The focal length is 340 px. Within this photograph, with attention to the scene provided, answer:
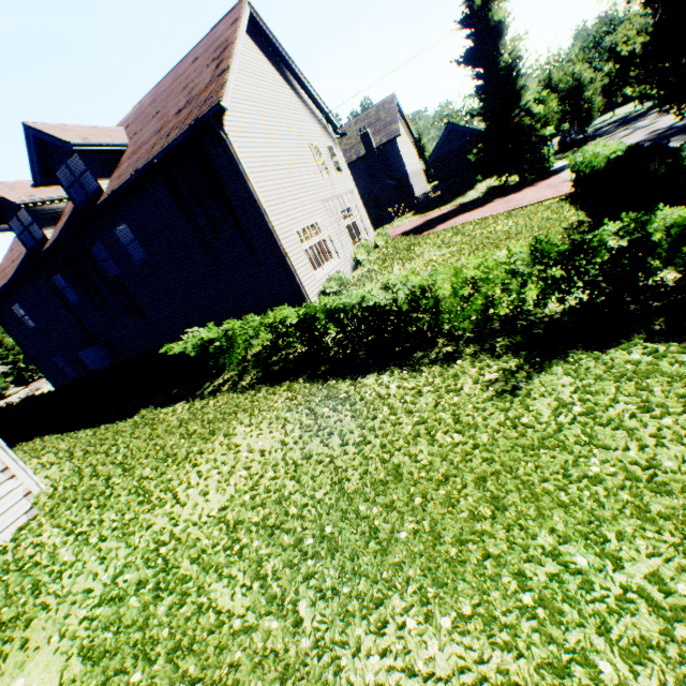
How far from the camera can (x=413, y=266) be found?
1391 cm

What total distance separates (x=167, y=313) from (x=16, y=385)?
138ft

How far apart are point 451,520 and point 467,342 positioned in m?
4.18

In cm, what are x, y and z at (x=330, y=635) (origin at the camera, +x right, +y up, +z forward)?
(-11, -263, 309)

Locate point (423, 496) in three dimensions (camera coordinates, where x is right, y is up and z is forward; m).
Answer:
(0.96, -1.83, 4.08)

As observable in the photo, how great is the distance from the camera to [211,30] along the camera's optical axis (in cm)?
1419

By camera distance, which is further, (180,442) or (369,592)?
(180,442)

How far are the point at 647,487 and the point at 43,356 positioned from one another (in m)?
27.6

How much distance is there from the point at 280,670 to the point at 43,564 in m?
4.74

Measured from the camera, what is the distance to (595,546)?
306cm

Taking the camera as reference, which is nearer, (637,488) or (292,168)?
(637,488)

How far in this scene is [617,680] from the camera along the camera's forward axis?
2.30 m

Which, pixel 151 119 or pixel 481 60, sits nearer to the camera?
pixel 151 119

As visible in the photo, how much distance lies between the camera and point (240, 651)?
328 cm

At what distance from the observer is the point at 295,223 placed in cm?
1323

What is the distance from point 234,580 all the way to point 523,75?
33.4m

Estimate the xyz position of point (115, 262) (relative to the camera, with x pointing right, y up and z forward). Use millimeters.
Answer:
(-10049, 3570, 15133)

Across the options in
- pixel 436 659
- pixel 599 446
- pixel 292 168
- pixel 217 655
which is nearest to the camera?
pixel 436 659

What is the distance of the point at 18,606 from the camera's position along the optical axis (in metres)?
4.72

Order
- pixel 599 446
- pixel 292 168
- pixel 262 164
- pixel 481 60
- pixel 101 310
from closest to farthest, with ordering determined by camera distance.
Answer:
pixel 599 446, pixel 262 164, pixel 292 168, pixel 101 310, pixel 481 60

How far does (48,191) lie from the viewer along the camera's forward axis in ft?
54.5

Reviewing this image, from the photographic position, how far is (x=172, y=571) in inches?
170

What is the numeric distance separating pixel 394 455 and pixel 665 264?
17.8ft
